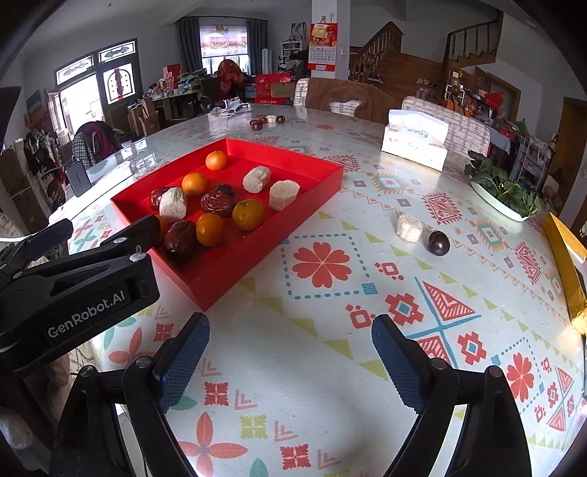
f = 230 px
Pixel 287,71 vs pixel 296,439: is the first one farther from the camera? Answer yes or no.
yes

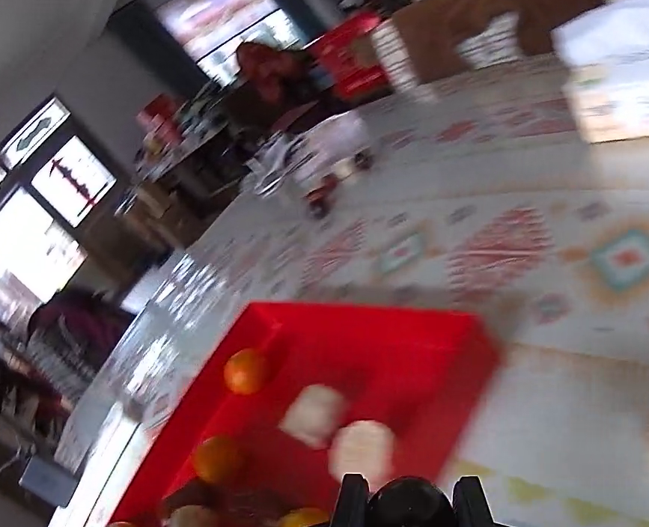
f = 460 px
Pixel 352,195 vs pixel 24,364: is the first one farther from the camera? Answer yes or no.
no

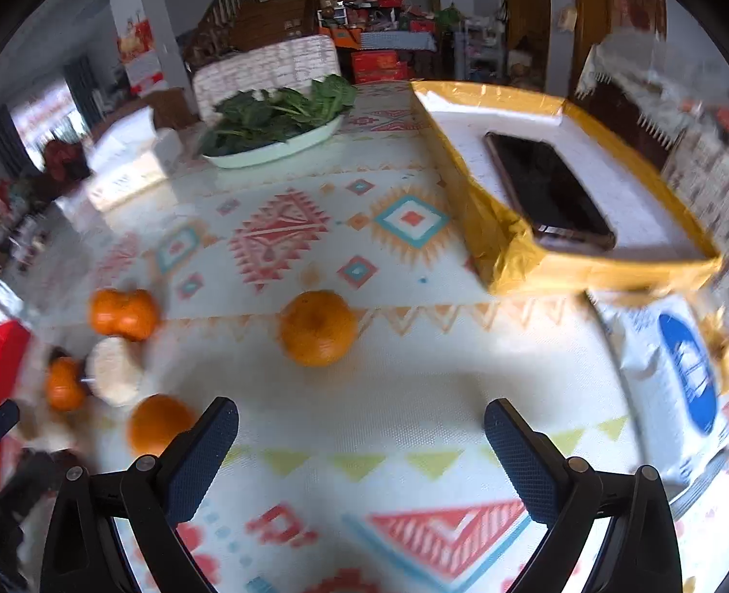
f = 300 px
Pixel 594,203 vs pixel 225,538: is the first one farther from the camera? Answer yes or no.
yes

